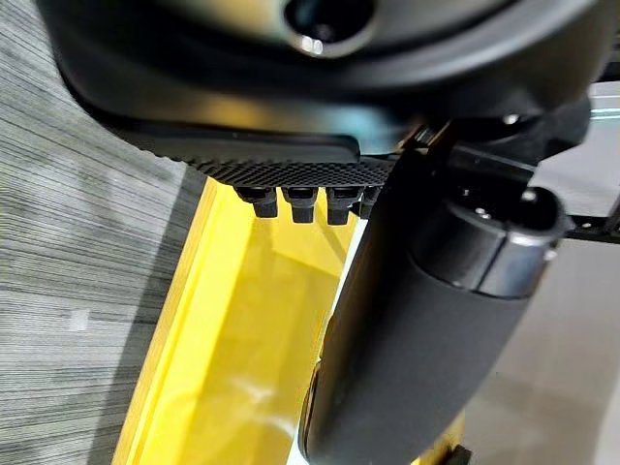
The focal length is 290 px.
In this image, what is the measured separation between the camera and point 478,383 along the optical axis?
6.9 centimetres

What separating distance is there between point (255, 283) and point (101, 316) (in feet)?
1.004

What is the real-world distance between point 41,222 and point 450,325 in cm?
65.4

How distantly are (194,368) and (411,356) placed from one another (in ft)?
1.862

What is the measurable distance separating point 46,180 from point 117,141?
12.9cm

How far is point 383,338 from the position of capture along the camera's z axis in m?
0.066

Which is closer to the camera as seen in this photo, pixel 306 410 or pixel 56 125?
pixel 306 410

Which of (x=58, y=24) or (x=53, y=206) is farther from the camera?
(x=53, y=206)

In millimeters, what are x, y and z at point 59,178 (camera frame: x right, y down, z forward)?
(-445, -116, 488)

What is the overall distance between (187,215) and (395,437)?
0.690 metres

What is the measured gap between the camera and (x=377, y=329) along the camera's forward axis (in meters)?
0.066

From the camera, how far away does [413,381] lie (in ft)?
0.227

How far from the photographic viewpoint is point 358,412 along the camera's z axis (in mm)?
78

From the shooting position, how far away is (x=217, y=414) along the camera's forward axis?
0.593 metres

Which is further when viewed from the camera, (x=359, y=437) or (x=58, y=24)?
(x=359, y=437)

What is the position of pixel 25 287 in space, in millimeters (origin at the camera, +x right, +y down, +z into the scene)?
(-499, 65, 484)

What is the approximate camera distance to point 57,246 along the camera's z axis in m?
0.506

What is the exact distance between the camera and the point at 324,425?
8.7cm

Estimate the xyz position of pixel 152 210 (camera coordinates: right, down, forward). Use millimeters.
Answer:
(-360, -77, 612)

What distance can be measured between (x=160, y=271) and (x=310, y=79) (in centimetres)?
70.7

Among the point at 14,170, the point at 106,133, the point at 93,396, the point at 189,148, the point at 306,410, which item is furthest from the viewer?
the point at 93,396

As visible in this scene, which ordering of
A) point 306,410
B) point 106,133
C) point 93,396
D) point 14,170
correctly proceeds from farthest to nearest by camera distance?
point 93,396, point 106,133, point 14,170, point 306,410

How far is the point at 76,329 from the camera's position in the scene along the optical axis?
551 mm
